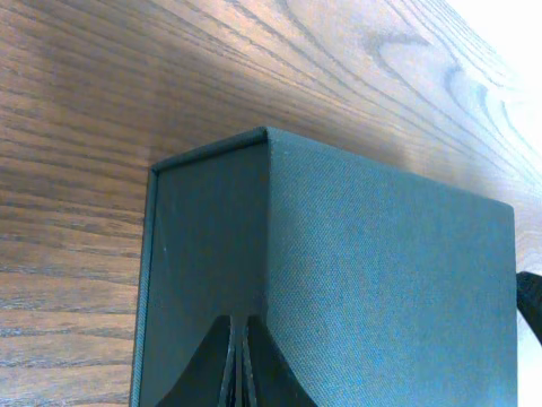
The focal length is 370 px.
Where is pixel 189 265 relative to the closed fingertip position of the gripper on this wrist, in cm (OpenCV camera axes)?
(-2.0, -1.2, 3.7)

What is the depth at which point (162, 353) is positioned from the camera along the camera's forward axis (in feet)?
0.458

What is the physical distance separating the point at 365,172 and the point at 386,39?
0.230 meters

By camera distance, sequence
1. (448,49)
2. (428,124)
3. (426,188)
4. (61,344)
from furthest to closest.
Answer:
(448,49) > (428,124) > (426,188) > (61,344)

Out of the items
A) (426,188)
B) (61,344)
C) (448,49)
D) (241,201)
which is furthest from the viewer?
(448,49)

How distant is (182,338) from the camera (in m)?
0.129

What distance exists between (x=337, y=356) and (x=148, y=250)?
91 millimetres

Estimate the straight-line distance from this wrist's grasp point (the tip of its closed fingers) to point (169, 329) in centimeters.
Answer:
5.3

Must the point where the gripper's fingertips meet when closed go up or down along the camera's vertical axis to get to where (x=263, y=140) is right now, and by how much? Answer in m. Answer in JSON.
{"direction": "up", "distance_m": 0.053}

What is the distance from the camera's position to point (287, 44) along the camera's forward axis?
0.232 metres

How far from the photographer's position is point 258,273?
0.347ft

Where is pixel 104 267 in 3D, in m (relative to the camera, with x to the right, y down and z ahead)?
(-0.070, 0.027, 0.148)

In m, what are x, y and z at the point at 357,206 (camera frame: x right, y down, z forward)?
(0.030, 0.001, 0.131)

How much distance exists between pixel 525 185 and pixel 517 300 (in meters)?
0.403

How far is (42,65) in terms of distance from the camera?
0.135 metres

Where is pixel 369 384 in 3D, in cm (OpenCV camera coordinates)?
(3.4, 6.3, 12.9)

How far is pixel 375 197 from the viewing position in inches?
5.45

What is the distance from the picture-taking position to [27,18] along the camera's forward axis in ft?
0.436

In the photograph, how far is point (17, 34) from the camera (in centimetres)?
13.0

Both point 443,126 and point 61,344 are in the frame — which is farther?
point 443,126

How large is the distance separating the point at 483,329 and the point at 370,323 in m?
0.088

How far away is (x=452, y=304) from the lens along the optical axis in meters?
0.167

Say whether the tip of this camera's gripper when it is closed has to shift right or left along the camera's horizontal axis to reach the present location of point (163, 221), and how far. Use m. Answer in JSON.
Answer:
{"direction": "left", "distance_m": 0.036}

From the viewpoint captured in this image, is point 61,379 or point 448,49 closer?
point 61,379

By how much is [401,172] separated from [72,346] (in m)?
0.148

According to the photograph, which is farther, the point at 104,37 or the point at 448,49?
the point at 448,49

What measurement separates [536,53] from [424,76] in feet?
1.377
